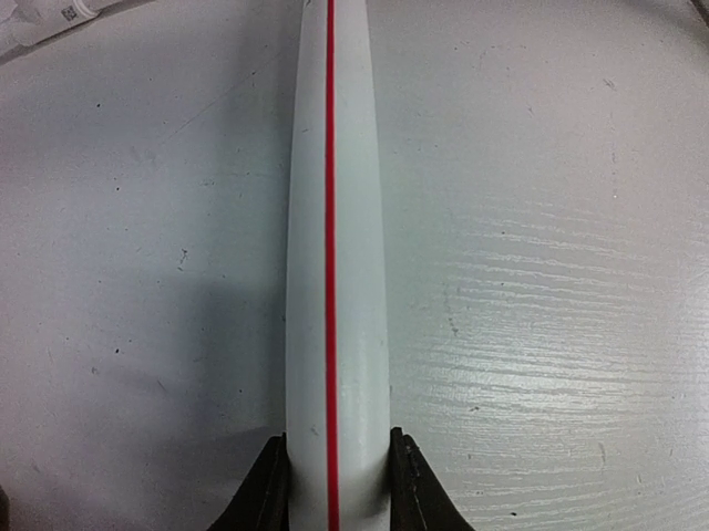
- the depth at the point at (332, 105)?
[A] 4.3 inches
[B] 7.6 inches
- [A] 4.3 inches
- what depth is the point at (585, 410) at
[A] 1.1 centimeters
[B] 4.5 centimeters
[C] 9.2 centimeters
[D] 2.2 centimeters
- [C] 9.2 centimeters
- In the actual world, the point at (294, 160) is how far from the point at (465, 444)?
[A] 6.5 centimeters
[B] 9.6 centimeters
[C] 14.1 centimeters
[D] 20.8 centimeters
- [B] 9.6 centimeters
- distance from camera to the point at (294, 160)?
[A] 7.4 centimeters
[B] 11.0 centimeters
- [B] 11.0 centimeters
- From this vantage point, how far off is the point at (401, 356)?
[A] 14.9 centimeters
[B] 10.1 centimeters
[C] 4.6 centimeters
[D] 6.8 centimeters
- [B] 10.1 centimeters
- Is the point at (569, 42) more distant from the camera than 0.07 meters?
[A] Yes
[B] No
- [A] Yes
